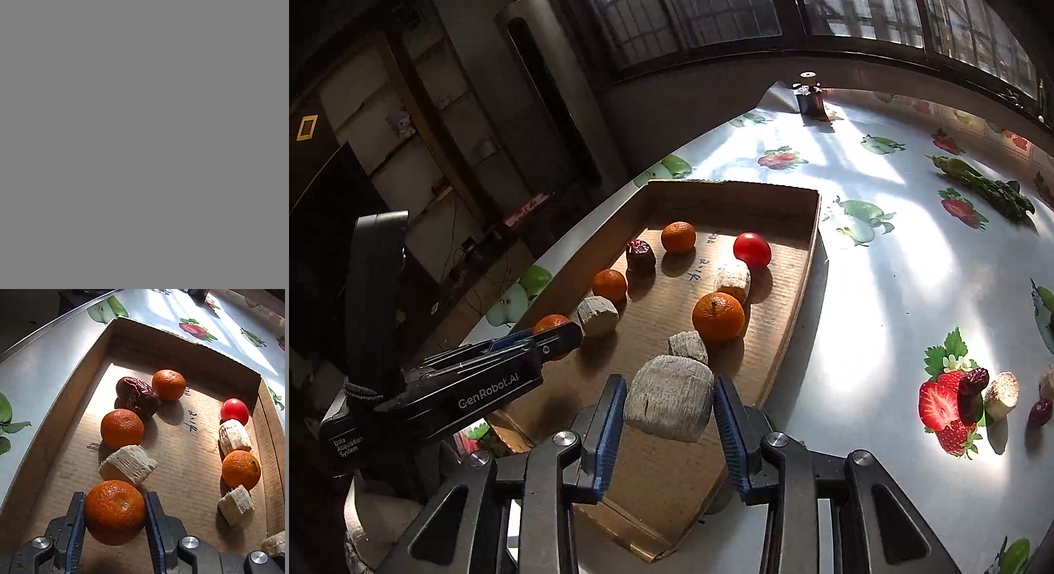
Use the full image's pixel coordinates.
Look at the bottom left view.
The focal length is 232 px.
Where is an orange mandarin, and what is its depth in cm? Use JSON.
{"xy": [116, 511], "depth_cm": 10.2}
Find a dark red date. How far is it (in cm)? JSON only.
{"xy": [137, 400], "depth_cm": 18.8}
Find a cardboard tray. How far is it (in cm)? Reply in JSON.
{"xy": [276, 448], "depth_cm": 19.4}
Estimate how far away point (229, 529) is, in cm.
15.6
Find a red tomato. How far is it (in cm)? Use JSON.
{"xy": [233, 410], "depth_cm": 20.6}
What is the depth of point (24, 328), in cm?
157.9
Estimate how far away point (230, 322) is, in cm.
46.4
